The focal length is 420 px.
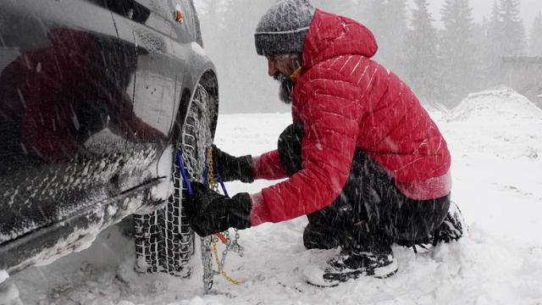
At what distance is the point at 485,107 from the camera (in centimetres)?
1120

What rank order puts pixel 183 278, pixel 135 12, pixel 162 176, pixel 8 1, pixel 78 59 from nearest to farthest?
pixel 8 1, pixel 78 59, pixel 135 12, pixel 162 176, pixel 183 278

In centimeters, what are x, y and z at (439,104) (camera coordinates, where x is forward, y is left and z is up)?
(3422, -1360, 387)

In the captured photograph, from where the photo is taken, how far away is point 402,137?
77.0 inches

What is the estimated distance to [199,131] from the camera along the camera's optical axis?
1959 millimetres

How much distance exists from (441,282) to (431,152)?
1.97ft

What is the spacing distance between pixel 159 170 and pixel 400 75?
38245 millimetres

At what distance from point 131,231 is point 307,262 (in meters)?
0.96

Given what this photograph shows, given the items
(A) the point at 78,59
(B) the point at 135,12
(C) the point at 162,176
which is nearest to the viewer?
(A) the point at 78,59

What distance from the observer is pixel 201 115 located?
6.79 feet

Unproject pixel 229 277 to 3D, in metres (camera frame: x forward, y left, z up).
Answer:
(2.19, 0.21, -0.65)

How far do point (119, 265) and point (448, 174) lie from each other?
5.59ft

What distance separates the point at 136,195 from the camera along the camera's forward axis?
4.66 feet

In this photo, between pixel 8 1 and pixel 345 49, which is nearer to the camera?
pixel 8 1

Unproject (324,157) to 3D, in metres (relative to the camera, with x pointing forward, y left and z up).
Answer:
(1.71, -0.22, -0.02)

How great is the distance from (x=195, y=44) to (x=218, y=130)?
5789 millimetres

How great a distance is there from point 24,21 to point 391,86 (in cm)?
149

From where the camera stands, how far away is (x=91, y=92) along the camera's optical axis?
109 cm

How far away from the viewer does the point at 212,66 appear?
226 cm

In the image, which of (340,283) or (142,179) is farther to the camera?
(340,283)

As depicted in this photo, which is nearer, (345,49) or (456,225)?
(345,49)

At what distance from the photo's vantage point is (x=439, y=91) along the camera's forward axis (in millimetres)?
34875

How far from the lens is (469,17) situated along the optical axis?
39656mm
